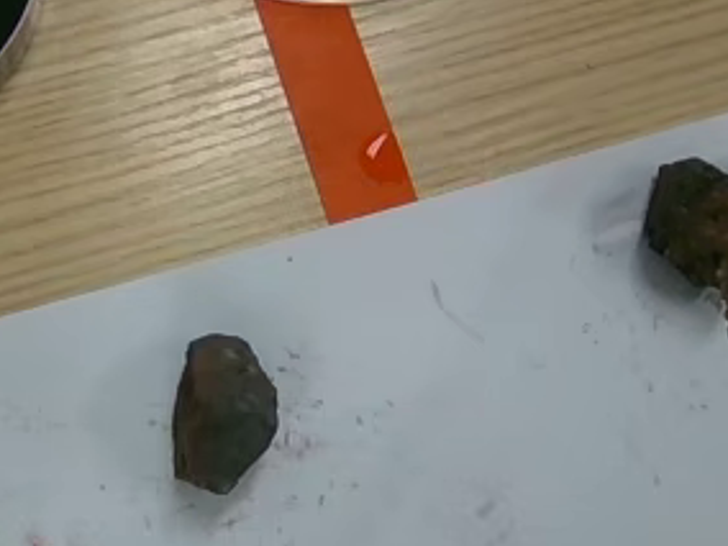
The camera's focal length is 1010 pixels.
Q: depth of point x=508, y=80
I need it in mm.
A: The camera is 229 mm from point x=508, y=80.
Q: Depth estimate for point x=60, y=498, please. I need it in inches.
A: The depth is 7.5 in.
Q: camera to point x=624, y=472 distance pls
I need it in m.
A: 0.215 m, roughly.
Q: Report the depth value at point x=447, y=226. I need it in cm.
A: It's about 21.8 cm away.
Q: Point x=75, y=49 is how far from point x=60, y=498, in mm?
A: roughly 94 mm
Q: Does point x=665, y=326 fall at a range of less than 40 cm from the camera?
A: Yes.
